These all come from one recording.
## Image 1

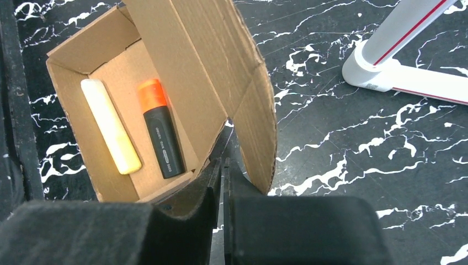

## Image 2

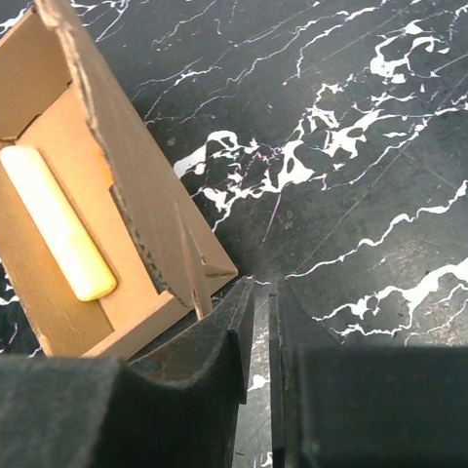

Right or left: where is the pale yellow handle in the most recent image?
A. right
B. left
B
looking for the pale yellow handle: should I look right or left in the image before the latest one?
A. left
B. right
A
